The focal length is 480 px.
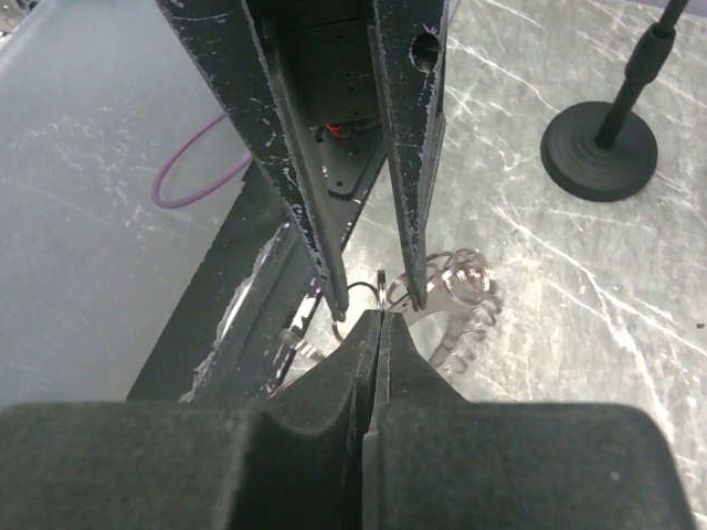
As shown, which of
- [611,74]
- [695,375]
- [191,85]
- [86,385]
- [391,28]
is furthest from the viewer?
[191,85]

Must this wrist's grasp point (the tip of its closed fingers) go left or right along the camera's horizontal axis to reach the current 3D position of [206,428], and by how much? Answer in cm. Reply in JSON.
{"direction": "left", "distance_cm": 1.9}

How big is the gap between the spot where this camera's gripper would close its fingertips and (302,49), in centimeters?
9.0

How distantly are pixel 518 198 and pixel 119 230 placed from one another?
39.3 cm

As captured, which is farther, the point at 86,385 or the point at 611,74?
the point at 611,74

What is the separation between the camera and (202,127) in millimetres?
530

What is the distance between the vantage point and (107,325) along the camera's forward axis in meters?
0.460

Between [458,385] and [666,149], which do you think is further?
[666,149]

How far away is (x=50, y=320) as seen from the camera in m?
0.471

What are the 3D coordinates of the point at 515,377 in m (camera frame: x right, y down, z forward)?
(0.136, 0.094, 0.390)

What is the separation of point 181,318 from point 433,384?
0.401 meters

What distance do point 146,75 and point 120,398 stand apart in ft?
1.189

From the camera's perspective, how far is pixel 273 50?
12.9 centimetres

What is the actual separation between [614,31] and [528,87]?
0.420ft

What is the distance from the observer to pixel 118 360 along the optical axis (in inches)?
17.51

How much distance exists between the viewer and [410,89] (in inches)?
5.03

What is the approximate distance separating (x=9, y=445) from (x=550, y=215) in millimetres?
459

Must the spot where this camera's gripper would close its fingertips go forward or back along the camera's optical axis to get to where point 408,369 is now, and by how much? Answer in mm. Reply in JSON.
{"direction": "back", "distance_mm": 54}

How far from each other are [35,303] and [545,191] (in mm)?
496

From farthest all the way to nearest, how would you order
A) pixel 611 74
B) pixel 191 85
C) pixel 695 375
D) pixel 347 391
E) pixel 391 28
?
pixel 191 85, pixel 611 74, pixel 695 375, pixel 391 28, pixel 347 391

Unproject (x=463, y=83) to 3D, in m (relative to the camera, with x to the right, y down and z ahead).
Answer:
(0.120, -0.197, 0.509)

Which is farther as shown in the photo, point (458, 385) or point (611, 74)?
point (611, 74)

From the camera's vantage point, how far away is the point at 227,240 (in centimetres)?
47.4

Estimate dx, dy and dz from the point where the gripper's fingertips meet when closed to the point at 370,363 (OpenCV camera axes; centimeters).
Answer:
(-0.6, 0.3, -4.9)

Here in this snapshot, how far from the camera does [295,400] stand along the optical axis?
0.264 ft

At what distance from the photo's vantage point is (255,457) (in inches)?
1.38

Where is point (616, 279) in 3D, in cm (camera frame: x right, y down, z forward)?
(23.5, 1.3, 40.5)
